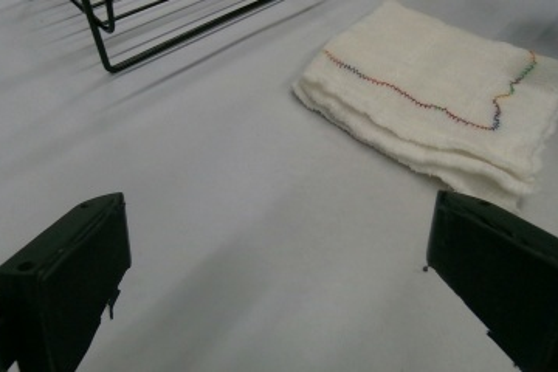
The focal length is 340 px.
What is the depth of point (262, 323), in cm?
13.8
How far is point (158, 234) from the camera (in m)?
0.15
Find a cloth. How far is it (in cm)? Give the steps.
Location: (442, 99)
Endpoints: (322, 51), (545, 140)
Size in pixels = √((545 - 322)² + (140 - 51)²) = 240 px
Real size ≈ 14.3 cm
Depth = focal length × real size / size in pixels = 340 × 14.3 / 240 = 20.3 cm
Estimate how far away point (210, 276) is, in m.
0.15
